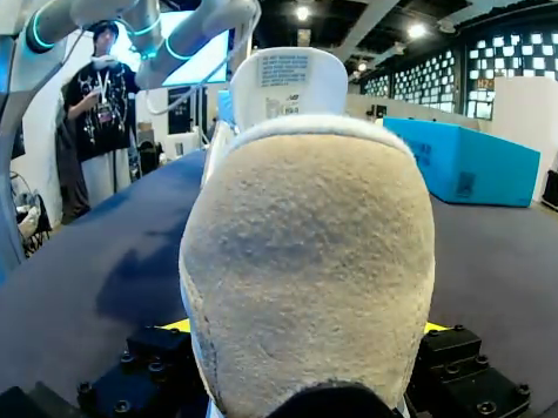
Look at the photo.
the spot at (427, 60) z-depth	212.8in
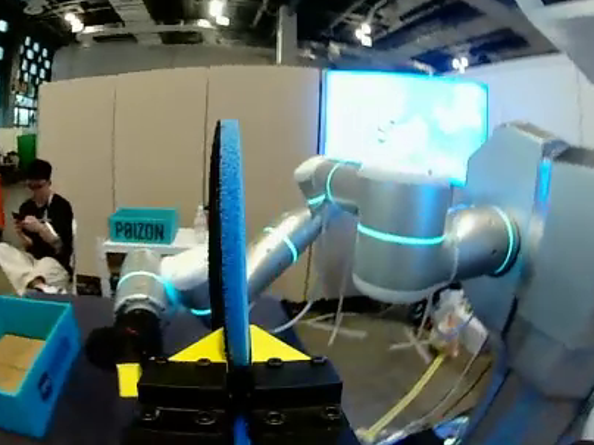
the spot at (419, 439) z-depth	36.0in
